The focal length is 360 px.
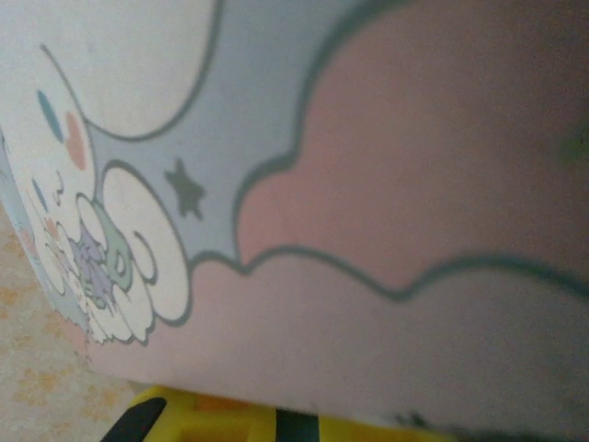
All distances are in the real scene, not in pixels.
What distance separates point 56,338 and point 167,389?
0.633m

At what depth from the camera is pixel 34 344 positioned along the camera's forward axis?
1.790 ft

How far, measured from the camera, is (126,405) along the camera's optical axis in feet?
1.909

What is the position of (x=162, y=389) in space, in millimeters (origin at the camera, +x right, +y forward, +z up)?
(-25, 65, -31)

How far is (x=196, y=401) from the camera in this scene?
0.202 feet

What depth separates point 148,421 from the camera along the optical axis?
56 millimetres

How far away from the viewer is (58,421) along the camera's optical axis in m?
0.530

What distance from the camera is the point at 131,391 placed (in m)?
0.595

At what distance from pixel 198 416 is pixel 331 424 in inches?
0.85

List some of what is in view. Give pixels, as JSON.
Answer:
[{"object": "small dark star", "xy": [189, 191]}]

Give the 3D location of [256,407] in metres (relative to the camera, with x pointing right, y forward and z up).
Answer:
(-0.007, 0.059, -0.031)

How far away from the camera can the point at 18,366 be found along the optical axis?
0.527 m

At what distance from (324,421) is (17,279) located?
2.226 ft

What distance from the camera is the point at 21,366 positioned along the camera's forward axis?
529mm
